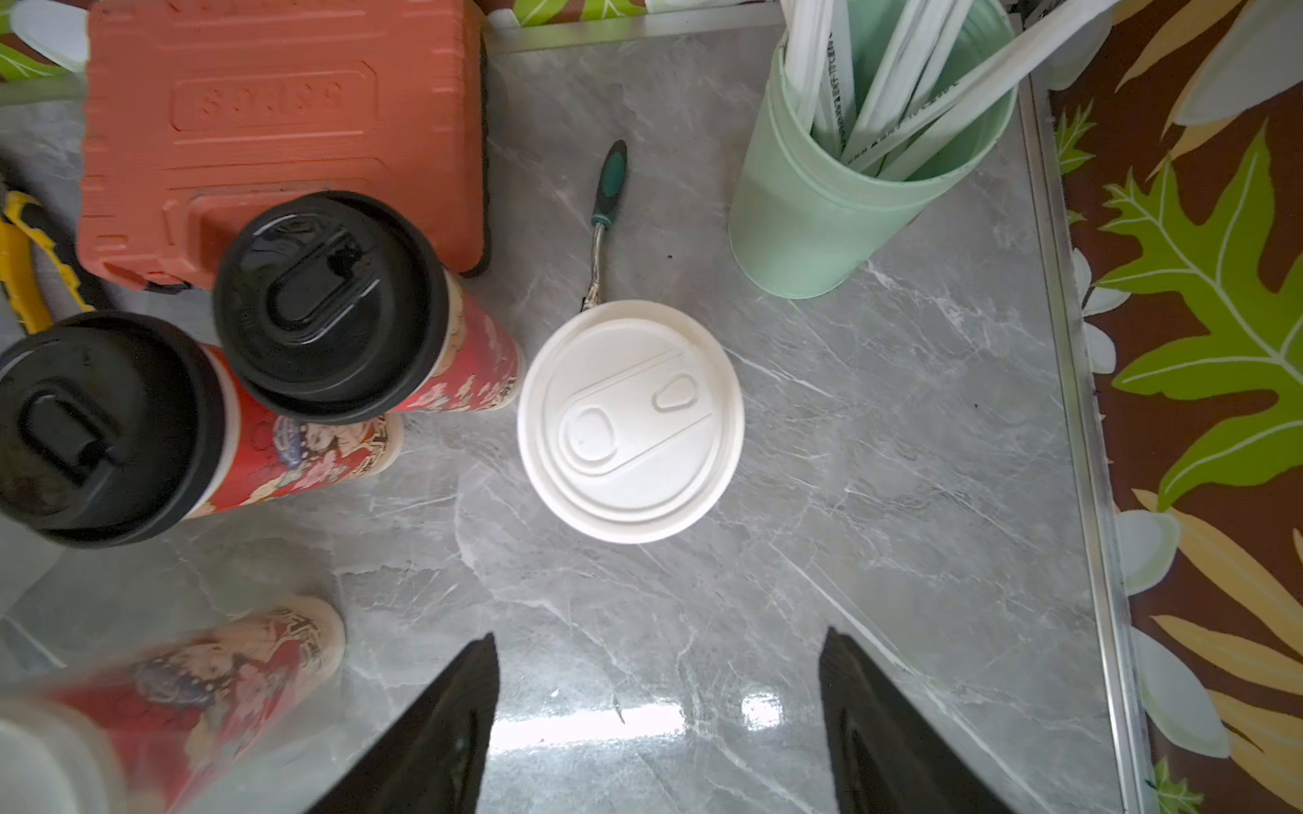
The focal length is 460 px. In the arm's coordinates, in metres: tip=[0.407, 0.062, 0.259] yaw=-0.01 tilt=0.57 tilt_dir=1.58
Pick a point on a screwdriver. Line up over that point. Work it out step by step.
Screwdriver: pixel (605, 191)
Spot straight below the gripper: (655, 516)
Offset right in the picture: about -0.039 m
Offset up in the picture: about 0.225 m
Picture right, in the arm's axes = (cos(yaw), sin(yaw)) = (cos(-0.01), sin(-0.01)) = (1.000, -0.010)
Picture up, in the arm's axes = (-sin(yaw), cos(yaw)) = (0.010, 1.000)
Move = offset right * picture right + offset up * picture up = -0.039 * (1.000, -0.010) + 0.225 * (0.010, 1.000) = (-0.037, 0.225) m
Goal = tip + move = (0.407, 0.062) + (-0.037, 0.225) = (0.370, 0.287) m
Length of the move = sqrt((-0.037)^2 + 0.225^2) = 0.228 m
Lined up to begin with (within 0.02 m)? 0.228 >= 0.02, so no
